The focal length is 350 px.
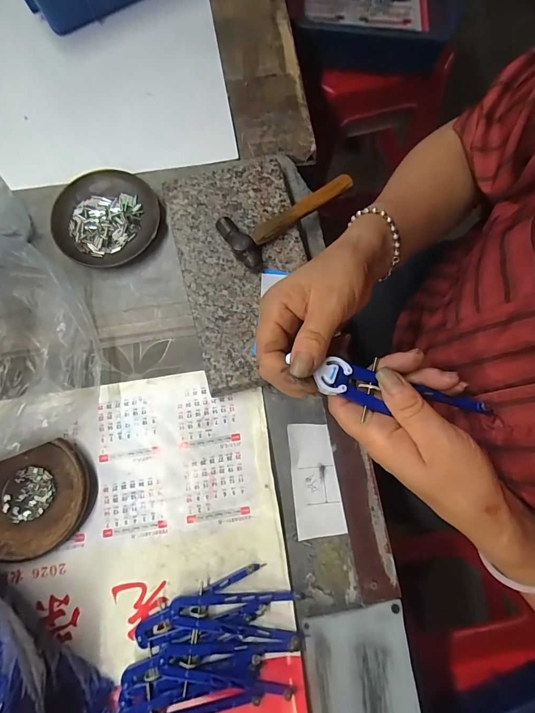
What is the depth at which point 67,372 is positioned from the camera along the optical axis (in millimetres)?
353

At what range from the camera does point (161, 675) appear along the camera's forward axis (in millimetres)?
308

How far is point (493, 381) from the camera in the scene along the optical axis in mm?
253

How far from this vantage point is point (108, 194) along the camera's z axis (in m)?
0.415

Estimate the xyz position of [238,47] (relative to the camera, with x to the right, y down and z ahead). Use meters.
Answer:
(-0.038, -0.412, 0.467)

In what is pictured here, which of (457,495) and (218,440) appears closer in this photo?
(457,495)

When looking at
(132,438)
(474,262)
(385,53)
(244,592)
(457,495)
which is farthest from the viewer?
(385,53)

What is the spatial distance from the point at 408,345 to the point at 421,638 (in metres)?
0.447

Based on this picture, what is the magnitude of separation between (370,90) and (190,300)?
56.6 cm

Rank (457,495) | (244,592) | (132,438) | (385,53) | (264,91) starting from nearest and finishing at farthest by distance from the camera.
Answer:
(457,495)
(244,592)
(132,438)
(264,91)
(385,53)

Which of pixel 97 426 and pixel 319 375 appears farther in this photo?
pixel 97 426

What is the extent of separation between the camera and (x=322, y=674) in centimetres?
31.4

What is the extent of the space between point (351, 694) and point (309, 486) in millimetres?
177

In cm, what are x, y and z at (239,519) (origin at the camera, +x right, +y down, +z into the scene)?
(-2.7, 16.1, 34.7)

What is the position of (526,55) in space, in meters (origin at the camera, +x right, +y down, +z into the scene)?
(0.197, -0.228, 0.260)

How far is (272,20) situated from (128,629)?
749 millimetres

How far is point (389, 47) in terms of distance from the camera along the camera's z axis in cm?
56.8

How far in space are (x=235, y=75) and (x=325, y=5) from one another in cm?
38.3

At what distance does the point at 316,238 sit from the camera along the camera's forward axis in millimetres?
402

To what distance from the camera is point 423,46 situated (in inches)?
21.70

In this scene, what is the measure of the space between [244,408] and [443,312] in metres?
0.217

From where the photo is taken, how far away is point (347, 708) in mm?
308

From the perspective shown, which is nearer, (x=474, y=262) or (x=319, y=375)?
(x=319, y=375)
